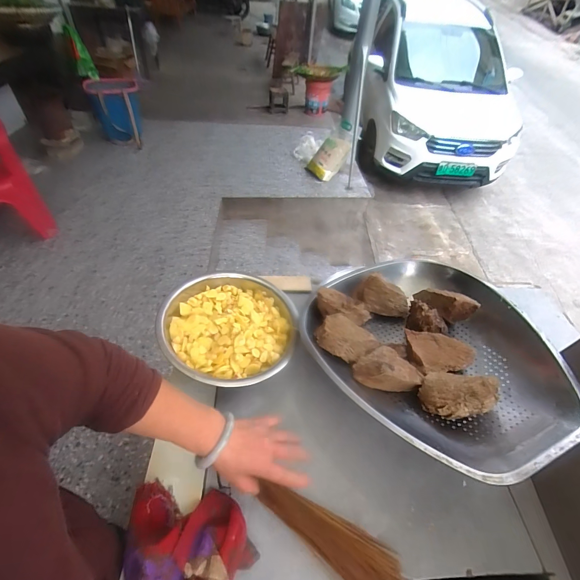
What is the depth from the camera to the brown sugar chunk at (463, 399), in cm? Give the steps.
Opposite edges: (418, 393), (498, 399)
Real size parallel to the image plane ≈ 12.9 cm
Size in the image = √((498 - 418)² + (399 - 393)²) = 80 px
Focal length ≈ 310 px
Depth = focal length × real size / size in the image = 310 × 12.9 / 80 = 50.0 cm
